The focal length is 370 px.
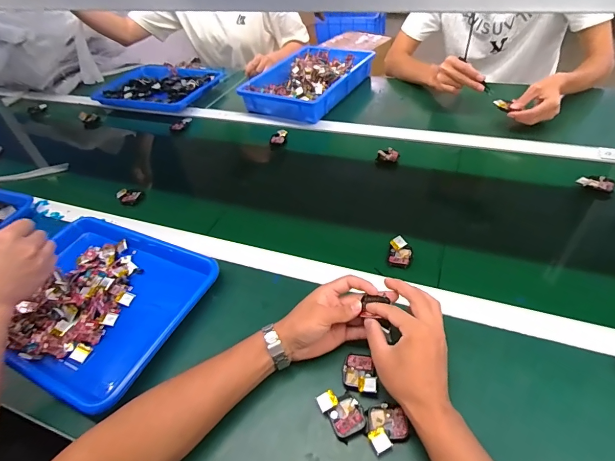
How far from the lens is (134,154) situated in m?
1.399

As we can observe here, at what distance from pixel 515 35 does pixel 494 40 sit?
1.92 inches

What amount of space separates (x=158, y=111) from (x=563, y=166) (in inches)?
45.36

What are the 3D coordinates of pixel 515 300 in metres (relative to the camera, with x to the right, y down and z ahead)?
(0.295, 0.099, 0.509)

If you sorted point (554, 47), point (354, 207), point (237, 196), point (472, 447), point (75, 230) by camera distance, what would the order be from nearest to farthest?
point (472, 447), point (75, 230), point (554, 47), point (354, 207), point (237, 196)

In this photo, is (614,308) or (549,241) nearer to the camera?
(614,308)

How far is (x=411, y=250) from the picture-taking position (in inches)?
22.78

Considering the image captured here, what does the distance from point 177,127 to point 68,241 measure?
16.05 inches

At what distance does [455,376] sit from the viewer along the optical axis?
0.455 m

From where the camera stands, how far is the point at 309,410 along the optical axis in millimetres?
433

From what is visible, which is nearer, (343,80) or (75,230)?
(75,230)

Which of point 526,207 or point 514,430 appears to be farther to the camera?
point 526,207

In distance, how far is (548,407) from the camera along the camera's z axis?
15.62 inches

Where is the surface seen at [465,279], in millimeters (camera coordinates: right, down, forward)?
(238, 73, 542)

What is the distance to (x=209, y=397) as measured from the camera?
0.411m

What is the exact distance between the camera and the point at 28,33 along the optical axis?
105.8cm

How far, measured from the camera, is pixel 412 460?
1.274 ft

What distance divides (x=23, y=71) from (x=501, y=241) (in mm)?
1579

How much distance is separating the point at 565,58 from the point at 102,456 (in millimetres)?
1350

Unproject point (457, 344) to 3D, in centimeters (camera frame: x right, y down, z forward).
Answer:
(19.7, 14.9, 47.1)

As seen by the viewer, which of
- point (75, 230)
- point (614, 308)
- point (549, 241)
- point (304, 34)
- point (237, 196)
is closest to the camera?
point (614, 308)

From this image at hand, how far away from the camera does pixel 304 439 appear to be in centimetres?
41.4

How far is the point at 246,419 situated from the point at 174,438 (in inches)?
3.06
